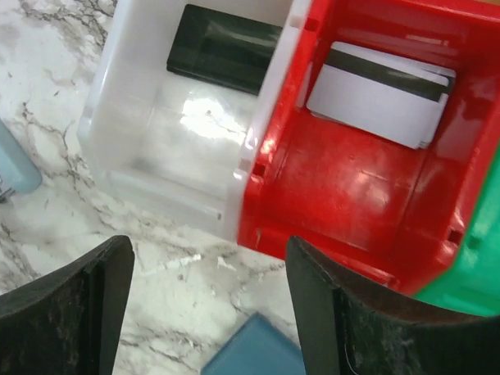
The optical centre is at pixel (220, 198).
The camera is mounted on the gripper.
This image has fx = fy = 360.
The light blue stapler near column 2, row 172's position minus the fingertip position, in camera axes x forward, y right, z down, units of mm: what is it? (161, -186, -42)
